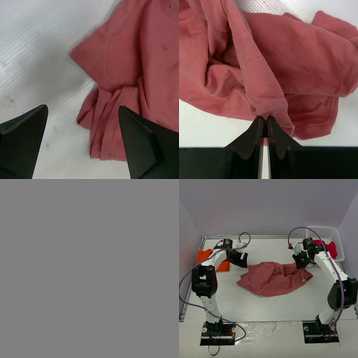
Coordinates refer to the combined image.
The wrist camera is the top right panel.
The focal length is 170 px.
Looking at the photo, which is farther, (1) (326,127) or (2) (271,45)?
(1) (326,127)

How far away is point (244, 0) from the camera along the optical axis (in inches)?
9.63

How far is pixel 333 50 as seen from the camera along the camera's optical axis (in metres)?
0.211

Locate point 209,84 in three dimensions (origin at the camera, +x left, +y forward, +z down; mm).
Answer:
(84, 245, -7)

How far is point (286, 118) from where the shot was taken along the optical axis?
6.16 inches

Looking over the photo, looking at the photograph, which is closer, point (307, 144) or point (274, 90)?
point (274, 90)

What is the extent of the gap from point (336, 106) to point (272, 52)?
0.133 m

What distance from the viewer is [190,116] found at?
30.2cm

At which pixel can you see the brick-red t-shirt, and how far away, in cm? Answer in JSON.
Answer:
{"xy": [301, 56], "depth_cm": 22.8}

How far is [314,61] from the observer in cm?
22.5

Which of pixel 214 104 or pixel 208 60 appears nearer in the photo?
pixel 208 60

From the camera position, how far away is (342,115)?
0.296 metres

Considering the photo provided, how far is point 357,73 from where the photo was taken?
20.4cm

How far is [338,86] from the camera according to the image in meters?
0.225

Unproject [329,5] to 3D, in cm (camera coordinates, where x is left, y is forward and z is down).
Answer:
(-8.5, 24.5, -11.8)

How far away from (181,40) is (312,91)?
0.194 meters

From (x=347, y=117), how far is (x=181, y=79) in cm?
28.1

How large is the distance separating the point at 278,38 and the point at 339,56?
0.262 feet
